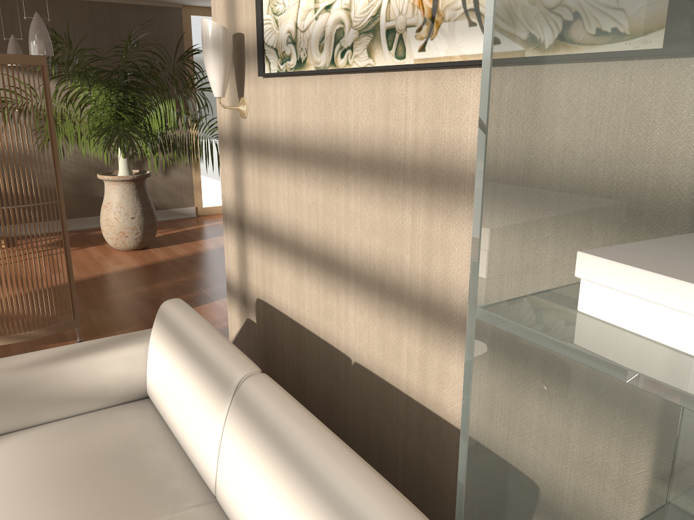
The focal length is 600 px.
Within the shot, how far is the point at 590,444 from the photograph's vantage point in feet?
2.01

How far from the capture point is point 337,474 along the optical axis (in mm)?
1180

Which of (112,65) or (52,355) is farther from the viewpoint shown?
(112,65)

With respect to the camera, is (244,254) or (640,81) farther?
(244,254)

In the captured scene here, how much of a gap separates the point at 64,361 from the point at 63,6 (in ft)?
17.6

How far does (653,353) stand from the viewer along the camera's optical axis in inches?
15.3

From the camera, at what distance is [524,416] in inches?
21.2

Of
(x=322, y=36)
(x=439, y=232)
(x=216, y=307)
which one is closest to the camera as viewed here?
(x=439, y=232)

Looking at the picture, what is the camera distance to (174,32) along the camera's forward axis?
673 cm

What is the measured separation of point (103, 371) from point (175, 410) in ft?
1.27

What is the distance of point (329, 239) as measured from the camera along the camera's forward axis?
1.92m

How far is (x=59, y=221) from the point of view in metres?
6.52

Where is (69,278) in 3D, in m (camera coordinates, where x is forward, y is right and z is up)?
(3.51, -1.62, -0.11)

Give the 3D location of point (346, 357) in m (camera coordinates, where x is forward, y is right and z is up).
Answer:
(1.93, 0.00, -0.31)

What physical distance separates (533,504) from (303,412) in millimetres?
860

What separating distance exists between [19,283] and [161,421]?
340cm

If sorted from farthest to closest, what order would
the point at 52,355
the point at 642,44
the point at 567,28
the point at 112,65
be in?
the point at 112,65 → the point at 52,355 → the point at 642,44 → the point at 567,28

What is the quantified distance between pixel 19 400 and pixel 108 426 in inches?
11.8

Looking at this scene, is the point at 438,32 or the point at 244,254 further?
the point at 244,254

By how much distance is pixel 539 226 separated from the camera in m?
0.49

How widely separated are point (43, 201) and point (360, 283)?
5.69 meters

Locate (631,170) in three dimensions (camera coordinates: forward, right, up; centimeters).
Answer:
(54, 26, 8)

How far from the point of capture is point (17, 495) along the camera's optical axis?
64.1 inches
